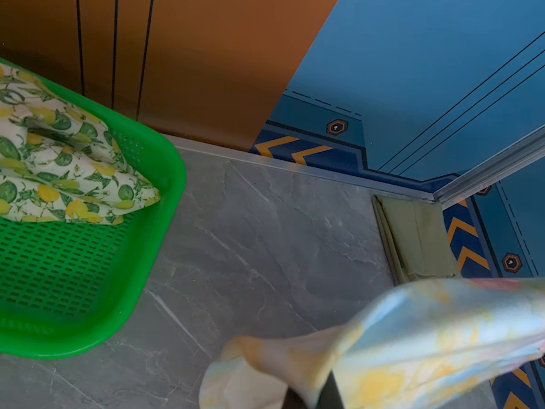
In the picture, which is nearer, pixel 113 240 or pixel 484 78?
pixel 113 240

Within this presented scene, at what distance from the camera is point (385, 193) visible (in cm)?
75.9

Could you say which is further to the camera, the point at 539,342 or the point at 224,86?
the point at 224,86

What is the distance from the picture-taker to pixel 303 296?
0.548m

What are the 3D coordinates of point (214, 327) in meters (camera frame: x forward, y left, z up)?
(0.472, 0.081, -0.168)

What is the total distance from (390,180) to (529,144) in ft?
1.064

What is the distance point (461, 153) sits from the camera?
708mm

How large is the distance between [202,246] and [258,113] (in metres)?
0.234

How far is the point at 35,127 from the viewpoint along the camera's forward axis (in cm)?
35.5

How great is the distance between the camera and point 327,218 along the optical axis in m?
0.643

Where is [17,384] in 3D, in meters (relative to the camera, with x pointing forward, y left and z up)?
(0.374, 0.267, -0.180)

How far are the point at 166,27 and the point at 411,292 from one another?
427mm

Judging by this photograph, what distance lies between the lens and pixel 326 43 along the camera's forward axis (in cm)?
44.3

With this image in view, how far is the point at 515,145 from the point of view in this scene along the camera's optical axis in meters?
0.680

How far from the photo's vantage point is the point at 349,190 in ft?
2.315

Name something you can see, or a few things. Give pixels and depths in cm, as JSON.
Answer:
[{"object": "lemon-print skirt", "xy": [17, 141], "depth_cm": 32.4}, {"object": "green basket", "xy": [21, 298], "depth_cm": 39.9}]

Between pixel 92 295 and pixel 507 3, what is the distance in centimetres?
65.8

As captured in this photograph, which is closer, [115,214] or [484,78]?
[115,214]
